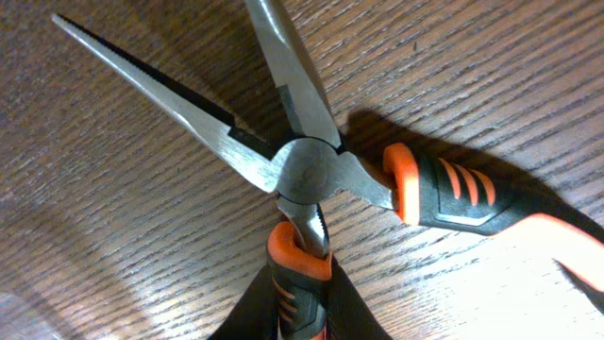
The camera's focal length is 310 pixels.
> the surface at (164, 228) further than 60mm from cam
yes
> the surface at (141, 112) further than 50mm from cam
yes
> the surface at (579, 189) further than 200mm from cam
no
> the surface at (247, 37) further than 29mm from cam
yes
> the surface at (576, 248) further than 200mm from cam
no
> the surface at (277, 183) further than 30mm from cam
yes
